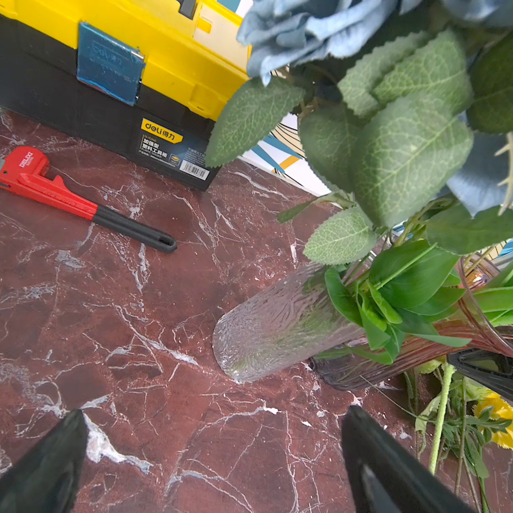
> What forward distance along the gripper's axis separates the fingertips from the barcode sticker at pixel (194, 169)? In millimetres, please.
370
> How far past the fingertips, in the pointing direction, is the yellow label at pixel (161, 131)? In millimetres, please.
345
> What's the left-right, up-down, front-back correction to get the jaws on the toolbox at pixel (53, 84)? In millimetres, please. Count left and down and forward as positive.
(192, -104, 329)
> I want to know the distance between the gripper fingertips and the red pipe wrench at pixel (45, 186). In millimetres, please.
344
> Shift needed to aim at the barcode sticker at pixel (194, 169), excluding any forward motion? In millimetres, please. Count left and down as positive.
(30, -2)
> how far left or right do the fingers have to go to be in line with the yellow label at pixel (161, 131)
In millimetres, please. Use signs: + is left.
70
